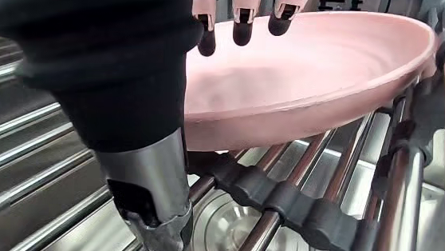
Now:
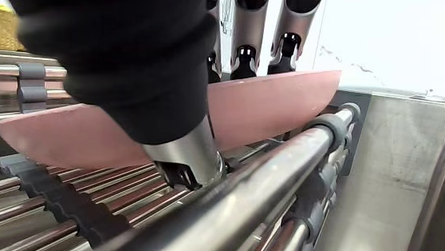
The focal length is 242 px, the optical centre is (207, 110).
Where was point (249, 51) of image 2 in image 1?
moved
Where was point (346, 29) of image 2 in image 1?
out of view
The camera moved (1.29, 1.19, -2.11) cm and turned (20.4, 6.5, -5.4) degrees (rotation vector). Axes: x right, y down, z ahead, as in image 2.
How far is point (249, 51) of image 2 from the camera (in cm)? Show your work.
In image 1: it moved, so can't triangulate
Depth by eye: about 14.0 cm
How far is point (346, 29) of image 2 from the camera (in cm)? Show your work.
In image 1: out of view, so can't triangulate
Depth by eye: about 37.2 cm
